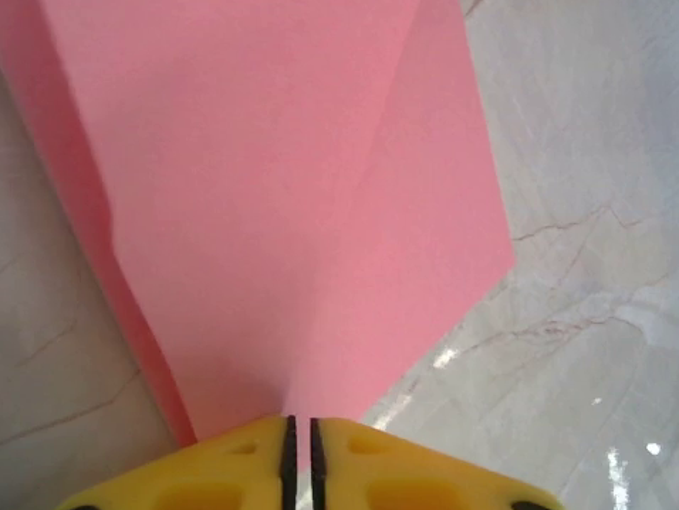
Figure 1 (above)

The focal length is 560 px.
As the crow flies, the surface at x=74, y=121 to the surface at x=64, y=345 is 1 inch.
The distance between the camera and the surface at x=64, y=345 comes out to 3 inches.
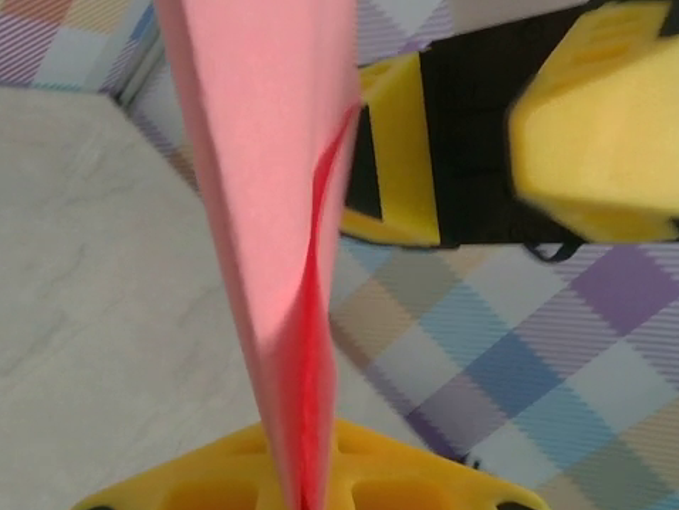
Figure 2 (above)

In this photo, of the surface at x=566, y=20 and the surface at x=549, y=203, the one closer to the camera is the surface at x=549, y=203.
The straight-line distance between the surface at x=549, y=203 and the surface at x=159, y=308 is 20 inches.
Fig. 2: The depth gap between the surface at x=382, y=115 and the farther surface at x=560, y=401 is 23 inches.
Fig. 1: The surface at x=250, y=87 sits 3 inches from the camera.
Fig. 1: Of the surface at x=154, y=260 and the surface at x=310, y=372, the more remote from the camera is the surface at x=310, y=372.
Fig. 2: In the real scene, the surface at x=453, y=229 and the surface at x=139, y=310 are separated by 17 inches, point to point.
